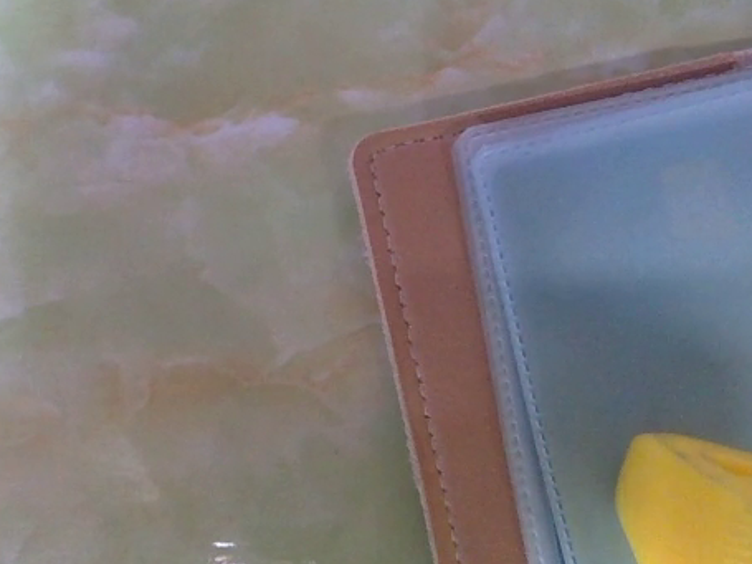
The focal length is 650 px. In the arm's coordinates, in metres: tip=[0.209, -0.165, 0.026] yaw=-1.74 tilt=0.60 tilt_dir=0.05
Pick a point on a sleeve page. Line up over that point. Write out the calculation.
Sleeve page: pixel (656, 275)
Spot straight below the gripper: (313, 405)
Gap right in the picture: about 0.053 m
Gap up in the picture: about 0.022 m
Picture right, in the arm's axes = (cos(yaw), sin(yaw)) = (cos(-1.74), sin(-1.74)) = (-0.168, -0.986)
Picture up, in the arm's axes = (-sin(yaw), cos(yaw)) = (0.986, -0.168)
Move = gap right * picture right + gap up * picture up = 0.053 * (-0.168, -0.986) + 0.022 * (0.986, -0.168) = (0.013, -0.056) m
Target = tip + move = (0.209, -0.165) + (0.013, -0.056) = (0.222, -0.221) m
Distance to move = sqrt(0.013^2 + (-0.056)^2) = 0.057 m
Lined up before moving (within 0.02 m)? 0.057 >= 0.02, so no
